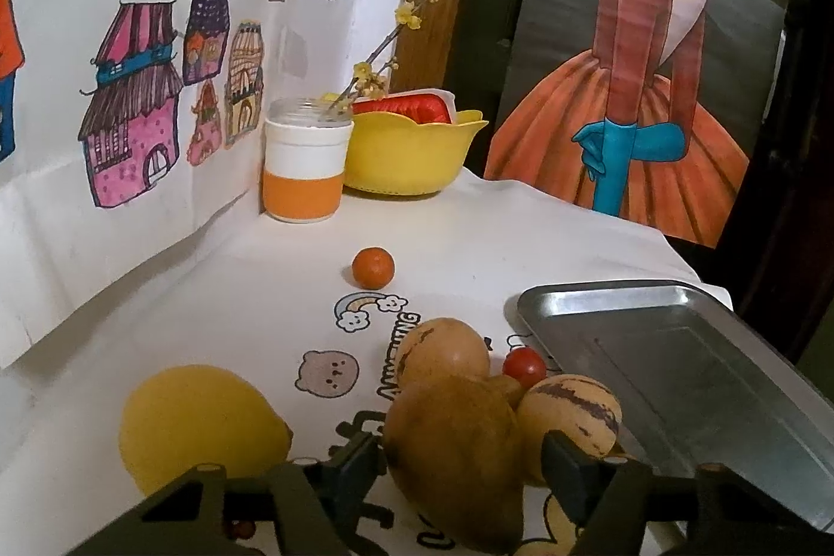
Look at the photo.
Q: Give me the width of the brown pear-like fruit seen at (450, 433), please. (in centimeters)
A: About 4.5cm
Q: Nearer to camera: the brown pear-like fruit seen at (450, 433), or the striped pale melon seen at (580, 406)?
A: The brown pear-like fruit
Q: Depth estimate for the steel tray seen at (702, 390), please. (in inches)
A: About 10.7in
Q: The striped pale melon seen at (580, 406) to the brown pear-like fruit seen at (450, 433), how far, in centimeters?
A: About 5.7cm
